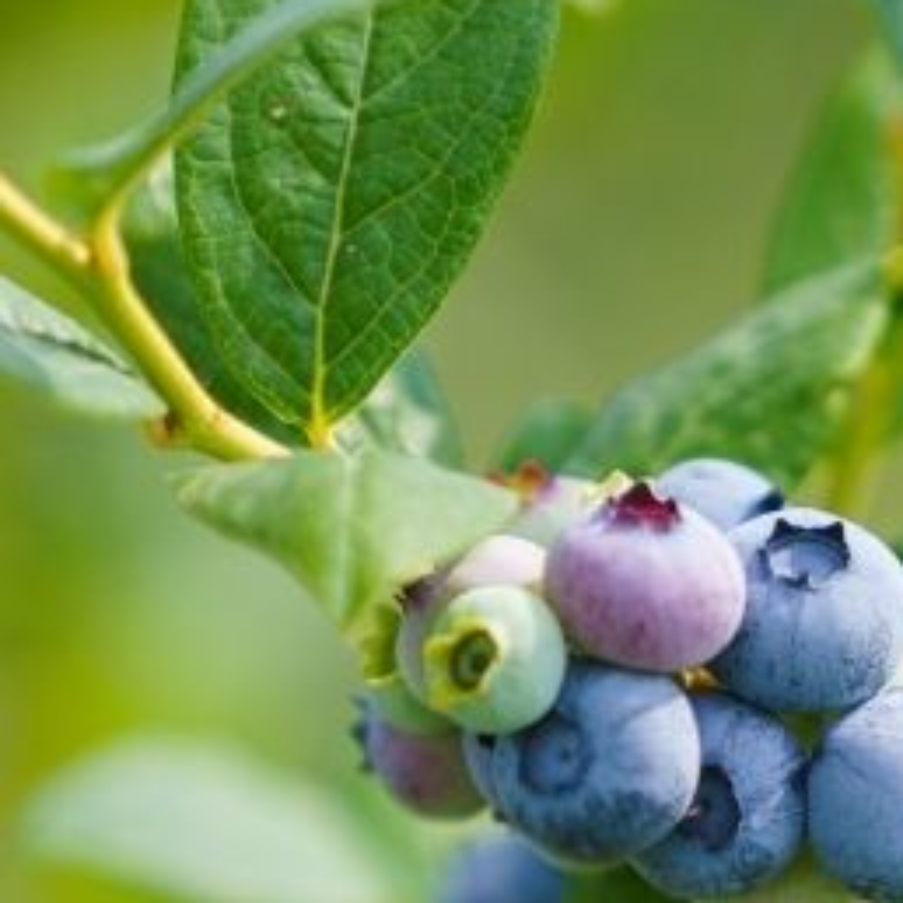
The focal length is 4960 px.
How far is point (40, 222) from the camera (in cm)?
38.0
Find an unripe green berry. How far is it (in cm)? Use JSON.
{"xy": [495, 659], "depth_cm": 35.9}
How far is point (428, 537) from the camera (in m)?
0.35
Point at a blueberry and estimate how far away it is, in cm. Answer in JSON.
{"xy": [600, 764], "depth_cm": 36.1}
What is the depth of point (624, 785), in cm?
36.1
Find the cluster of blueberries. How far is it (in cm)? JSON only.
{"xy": [691, 705], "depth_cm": 37.1}
